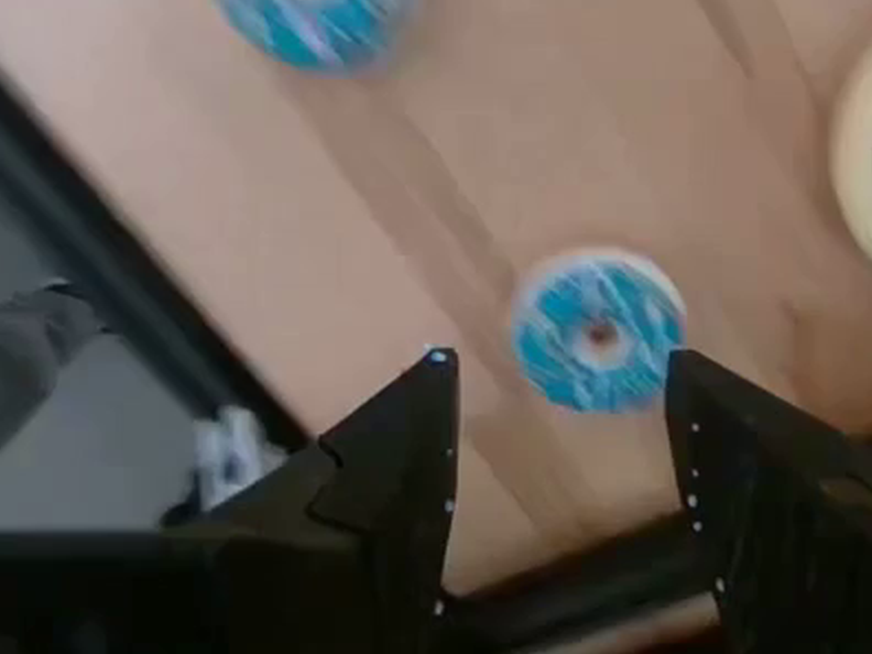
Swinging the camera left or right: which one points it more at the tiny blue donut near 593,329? Right
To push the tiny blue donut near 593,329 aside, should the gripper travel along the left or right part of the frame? Right
